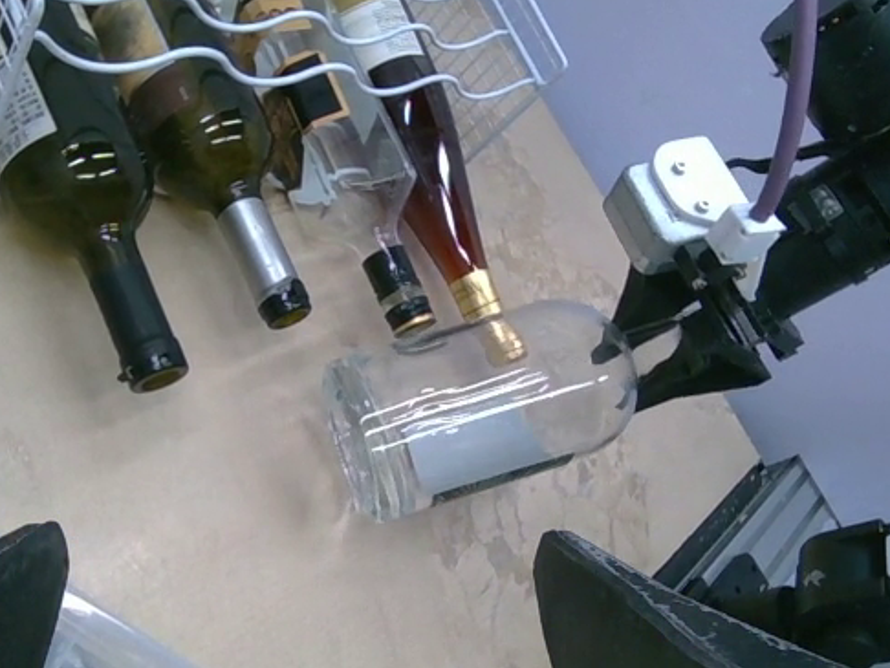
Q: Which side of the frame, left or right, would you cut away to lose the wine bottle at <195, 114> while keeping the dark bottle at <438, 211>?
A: left
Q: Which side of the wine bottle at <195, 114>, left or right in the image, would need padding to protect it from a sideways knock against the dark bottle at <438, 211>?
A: right
